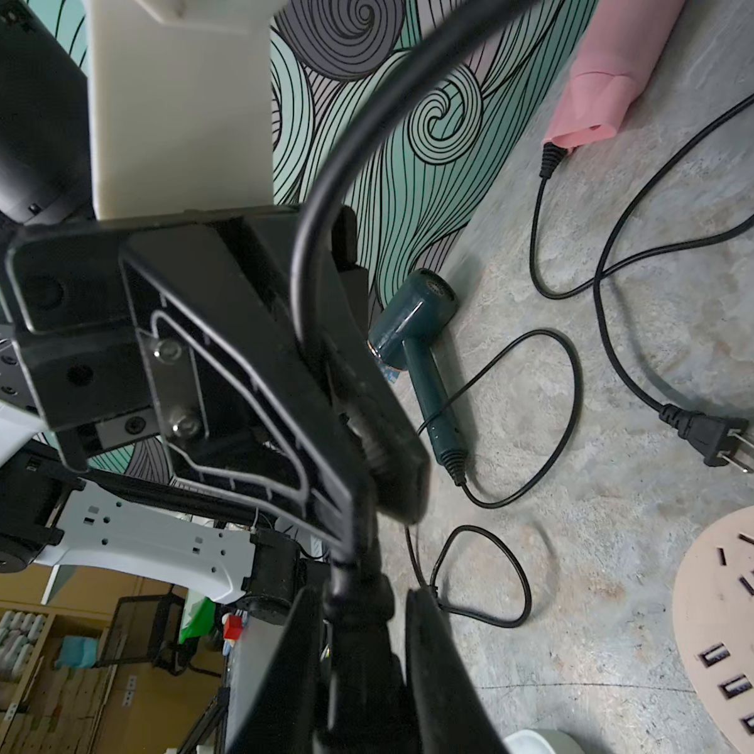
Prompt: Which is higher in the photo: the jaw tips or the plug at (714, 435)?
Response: the plug at (714, 435)

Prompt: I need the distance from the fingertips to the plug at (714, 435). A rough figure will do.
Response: approximately 0.24 metres

